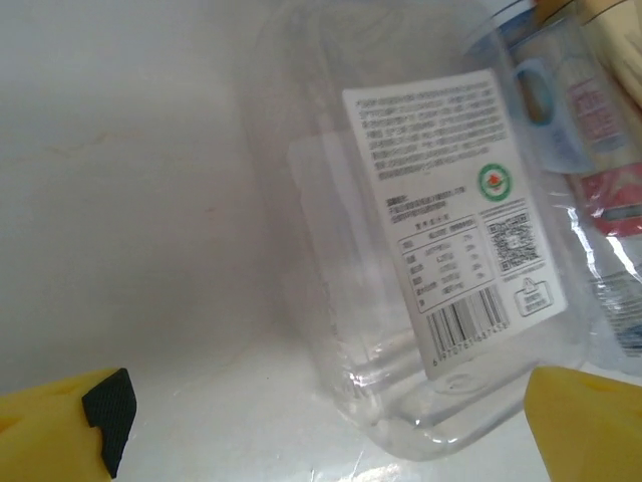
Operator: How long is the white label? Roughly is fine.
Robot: Approx. 0.08m.
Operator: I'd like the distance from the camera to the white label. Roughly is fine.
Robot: Approx. 0.12m.
